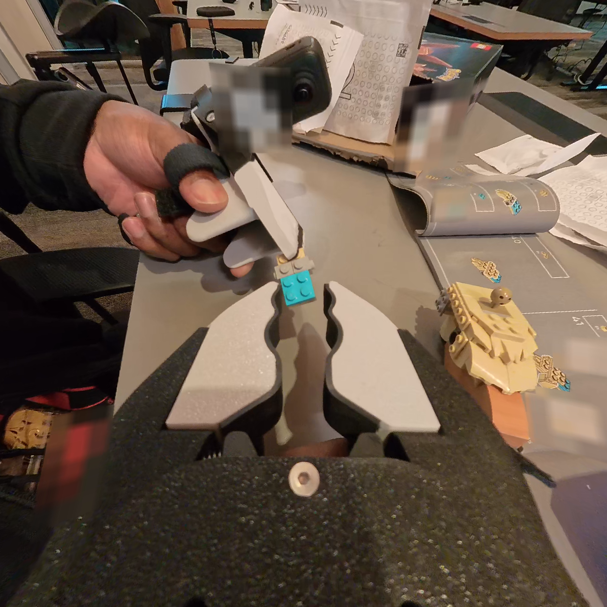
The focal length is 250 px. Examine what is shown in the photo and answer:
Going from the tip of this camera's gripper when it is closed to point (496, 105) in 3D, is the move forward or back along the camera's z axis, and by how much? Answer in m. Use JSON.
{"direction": "forward", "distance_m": 0.335}

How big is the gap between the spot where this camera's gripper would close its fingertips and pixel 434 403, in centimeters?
9.1

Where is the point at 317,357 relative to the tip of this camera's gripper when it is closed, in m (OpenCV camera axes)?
(0.010, 0.048, 0.040)

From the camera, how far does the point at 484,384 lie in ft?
0.43

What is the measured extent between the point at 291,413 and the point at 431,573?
0.421 ft

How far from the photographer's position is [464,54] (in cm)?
38.8

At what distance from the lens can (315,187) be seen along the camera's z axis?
305 millimetres

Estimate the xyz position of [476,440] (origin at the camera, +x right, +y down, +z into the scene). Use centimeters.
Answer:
(4.1, 3.3, 6.1)

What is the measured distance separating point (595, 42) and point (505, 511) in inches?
268.00

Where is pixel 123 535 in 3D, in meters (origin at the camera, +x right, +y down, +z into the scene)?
(-0.030, 0.038, 0.042)

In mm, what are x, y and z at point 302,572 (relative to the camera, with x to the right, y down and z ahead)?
(0, 41, 39)

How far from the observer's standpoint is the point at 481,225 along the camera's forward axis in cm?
24.0

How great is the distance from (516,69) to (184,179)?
3007 mm

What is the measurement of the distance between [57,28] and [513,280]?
657 millimetres

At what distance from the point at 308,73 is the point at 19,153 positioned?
0.732 feet

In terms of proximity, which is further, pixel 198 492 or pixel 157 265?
pixel 157 265

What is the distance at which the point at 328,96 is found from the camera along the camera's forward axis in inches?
7.88

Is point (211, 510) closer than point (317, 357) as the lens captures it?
Yes

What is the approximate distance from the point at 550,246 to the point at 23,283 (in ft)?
2.03

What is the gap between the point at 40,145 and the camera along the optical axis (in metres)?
0.18

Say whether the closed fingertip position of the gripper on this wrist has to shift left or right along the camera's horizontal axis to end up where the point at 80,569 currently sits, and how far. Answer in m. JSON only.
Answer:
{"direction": "left", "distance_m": 0.034}

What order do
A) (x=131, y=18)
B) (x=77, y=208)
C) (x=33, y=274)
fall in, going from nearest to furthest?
(x=77, y=208) → (x=33, y=274) → (x=131, y=18)

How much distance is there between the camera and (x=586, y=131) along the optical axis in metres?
0.43

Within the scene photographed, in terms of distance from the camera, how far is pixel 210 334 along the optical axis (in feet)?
0.30

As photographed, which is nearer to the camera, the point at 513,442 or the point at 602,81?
the point at 513,442

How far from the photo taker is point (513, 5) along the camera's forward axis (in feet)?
10.04

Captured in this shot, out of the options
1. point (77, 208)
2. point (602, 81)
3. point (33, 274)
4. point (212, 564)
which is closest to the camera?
point (212, 564)
